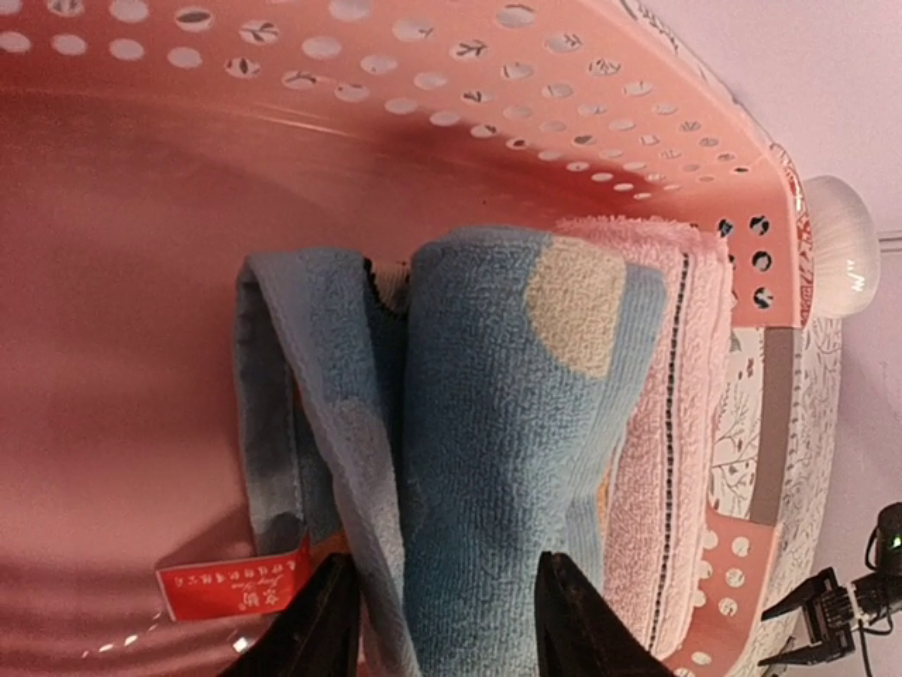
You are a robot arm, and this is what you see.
> Straight-line distance, gripper fingertips to the red tag? Answer in m. Digits only.
0.060
> What left-right shift would put the TCP in line with the blue towel located at (x=533, y=327)? Answer in m. Digits only. Count right as positive.
0.018
> How far past the fingertips, in the pointing direction, is the pink towel located at (x=653, y=499)? Answer in m. Digits only.
0.037
> Tell me the up/down offset of the blue towel located at (x=533, y=327) relative to the end effector's line of sight in the wrist image. Answer in m. Digits only. Positive means down.
-0.044
> how far do I still have to push forward to be even with the blue towel located at (x=533, y=327)
Answer in m. Digits only.
0.030
> Exercise: find the lateral displacement from the fingertips to the pink towel located at (x=653, y=499). Answer in m. Digits only. Count right as positive.
0.064
